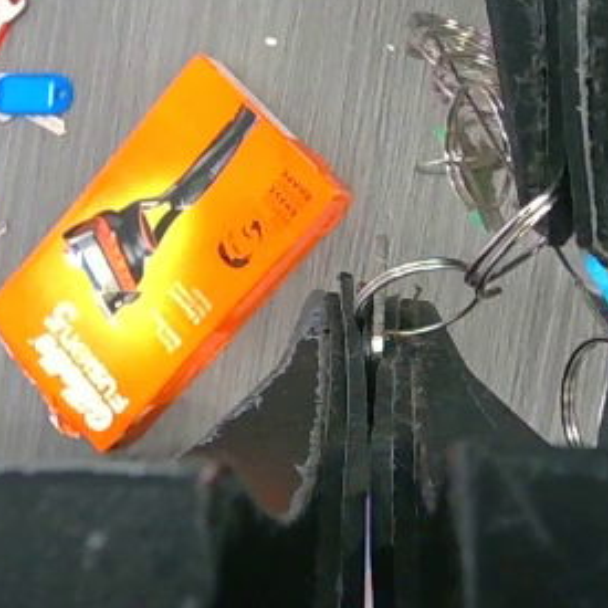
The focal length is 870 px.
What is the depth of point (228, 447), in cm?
8.3
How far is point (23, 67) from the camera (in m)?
0.47
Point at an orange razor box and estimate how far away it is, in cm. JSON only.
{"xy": [204, 211], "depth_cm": 41.1}
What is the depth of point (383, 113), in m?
0.41
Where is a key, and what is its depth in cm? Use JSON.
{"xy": [7, 1], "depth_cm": 46.6}
